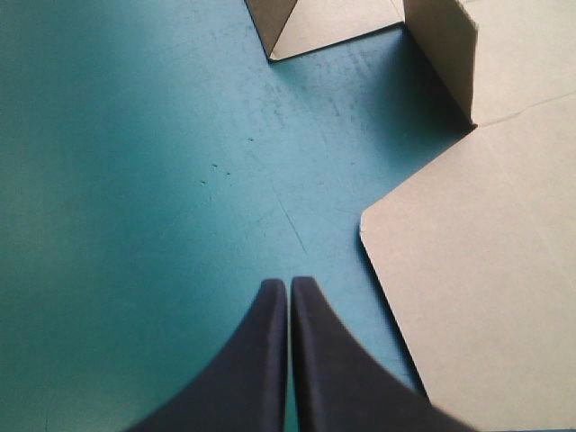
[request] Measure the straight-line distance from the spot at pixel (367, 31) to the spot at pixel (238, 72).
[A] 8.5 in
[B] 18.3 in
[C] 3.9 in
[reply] C
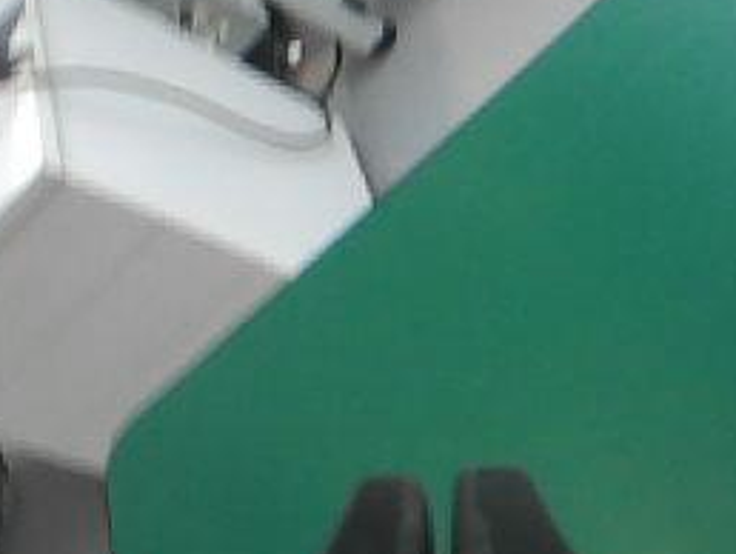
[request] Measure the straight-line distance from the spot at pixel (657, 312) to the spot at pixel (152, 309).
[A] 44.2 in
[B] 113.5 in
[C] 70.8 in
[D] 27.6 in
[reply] A
